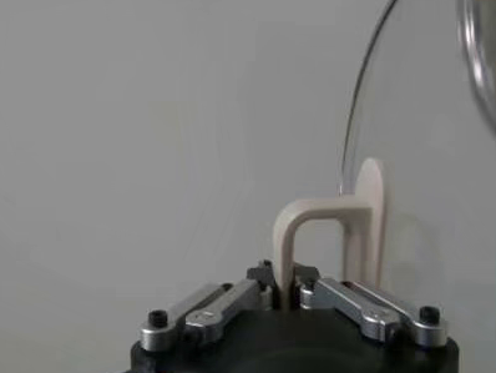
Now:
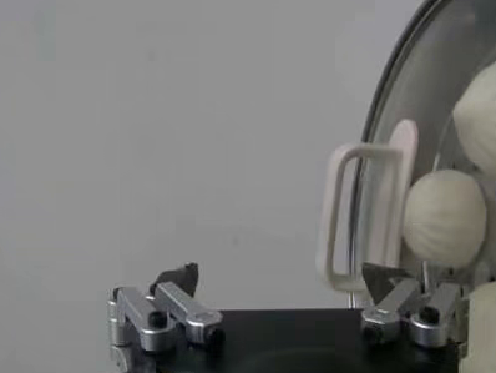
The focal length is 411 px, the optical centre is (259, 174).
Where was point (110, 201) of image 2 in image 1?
[193, 57]
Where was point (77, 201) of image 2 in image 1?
[162, 63]
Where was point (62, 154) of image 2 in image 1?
[139, 18]
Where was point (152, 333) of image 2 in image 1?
on the gripper
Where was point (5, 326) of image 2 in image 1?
[122, 193]
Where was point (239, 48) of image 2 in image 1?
out of view
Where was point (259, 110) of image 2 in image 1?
out of view
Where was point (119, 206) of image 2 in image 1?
[202, 61]
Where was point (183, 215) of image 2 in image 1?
[267, 58]
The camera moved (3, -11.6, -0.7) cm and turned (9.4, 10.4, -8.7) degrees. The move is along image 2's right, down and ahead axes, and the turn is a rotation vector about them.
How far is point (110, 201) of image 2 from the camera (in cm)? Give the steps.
In image 1: (193, 57)
Lens distortion: small
Without the rotation = (193, 57) rotated by (-9.4, -10.4, 8.7) degrees = (131, 109)
Disparity in y = 109 - 201 = -92 px
Pixels from centre = 109 - 174 = -65 px
Depth = (focal length × move down - pixels from centre × move ahead) / disparity = (411 × (-11.6) - (-65) × (-0.7)) / (-92) = (-4767.6 - 45.5) / (-92) = -4813.1 / (-92) = 52.3 cm
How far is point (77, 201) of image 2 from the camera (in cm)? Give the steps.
In image 1: (162, 63)
Lens distortion: small
Without the rotation = (162, 63) rotated by (-9.4, -10.4, 8.7) degrees = (98, 109)
Disparity in y = 109 - 201 = -92 px
Pixels from centre = 109 - 174 = -65 px
Depth = (focal length × move down - pixels from centre × move ahead) / disparity = (411 × (-11.6) - (-65) × (-0.7)) / (-92) = (-4767.6 - 45.5) / (-92) = -4813.1 / (-92) = 52.3 cm
